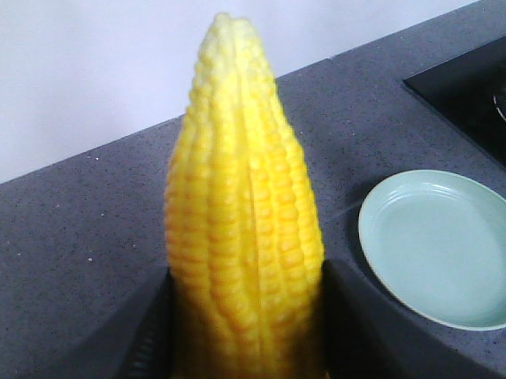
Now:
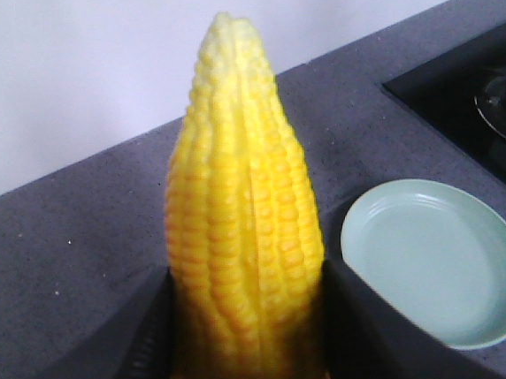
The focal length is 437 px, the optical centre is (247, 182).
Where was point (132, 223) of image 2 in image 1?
[159, 201]
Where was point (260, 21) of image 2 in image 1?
[287, 15]
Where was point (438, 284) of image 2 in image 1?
[451, 269]
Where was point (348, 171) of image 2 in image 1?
[367, 161]
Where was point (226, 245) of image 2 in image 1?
moved
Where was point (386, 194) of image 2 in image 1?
[403, 184]
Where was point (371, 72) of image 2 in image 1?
[392, 69]
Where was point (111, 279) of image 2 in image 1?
[138, 250]
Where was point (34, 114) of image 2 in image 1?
[73, 93]
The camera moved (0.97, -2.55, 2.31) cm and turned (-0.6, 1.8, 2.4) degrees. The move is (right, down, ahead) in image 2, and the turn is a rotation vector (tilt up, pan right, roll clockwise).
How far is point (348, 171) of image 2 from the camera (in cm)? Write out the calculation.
Same point in image 1: (367, 161)
Lens distortion: small
Corrected for the turn = (367, 161) rotated by (0.6, -1.8, -2.4) degrees = (351, 152)
Parallax in y = 152 - 171 = -19 px
Pixels from centre = 152 - 182 = -30 px
Depth = (focal length × move down - pixels from centre × move ahead) / parallax = (437 × (-2.55) - (-30) × 2.31) / (-19) = (-1114.35 - (-69.3)) / (-19) = -1045.05 / (-19) = 55.0 cm
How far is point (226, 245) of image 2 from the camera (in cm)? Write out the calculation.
Same point in image 1: it moved, so can't triangulate
Depth ≈ 9.6 cm
